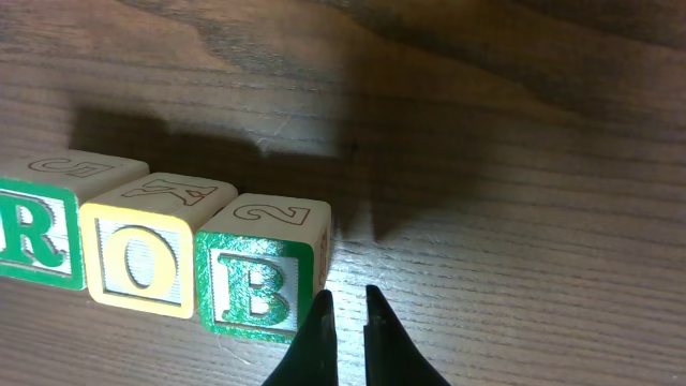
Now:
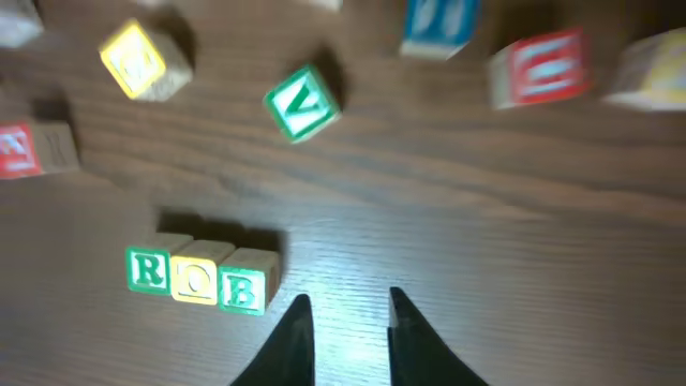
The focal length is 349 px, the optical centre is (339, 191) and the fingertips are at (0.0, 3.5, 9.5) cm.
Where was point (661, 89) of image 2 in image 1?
out of view
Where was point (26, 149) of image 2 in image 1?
out of view
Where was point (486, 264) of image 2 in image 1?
out of view
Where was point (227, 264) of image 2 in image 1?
[218, 228]
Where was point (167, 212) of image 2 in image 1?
[90, 108]
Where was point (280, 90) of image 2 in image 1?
out of view
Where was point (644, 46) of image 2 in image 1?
out of view
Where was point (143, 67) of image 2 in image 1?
out of view
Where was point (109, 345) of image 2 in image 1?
out of view
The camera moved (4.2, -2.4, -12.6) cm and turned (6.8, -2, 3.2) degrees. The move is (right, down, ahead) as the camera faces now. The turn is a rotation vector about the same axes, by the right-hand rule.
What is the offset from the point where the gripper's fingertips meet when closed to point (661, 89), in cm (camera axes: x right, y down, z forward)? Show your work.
Same point in image 1: out of view, so can't triangulate
Estimated depth ≈ 16.1 cm
Right of the camera ≈ 15.0 cm
Down from the camera ≈ -4.8 cm
Offset = (right, down, depth) - fingertips = (15.0, -4.8, 16.1) - (0.0, 3.5, 9.5) = (15.0, -8.3, 6.6) cm
Would the fingertips close on that exact spot? no
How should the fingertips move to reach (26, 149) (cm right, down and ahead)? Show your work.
Same point in image 1: out of view, so can't triangulate
Estimated depth ≈ 21.2 cm
Right of the camera ≈ -19.3 cm
Down from the camera ≈ -2.6 cm
Offset = (right, down, depth) - fingertips = (-19.3, -2.6, 21.2) - (0.0, 3.5, 9.5) = (-19.3, -6.1, 11.7) cm
Would the fingertips close on that exact spot? no
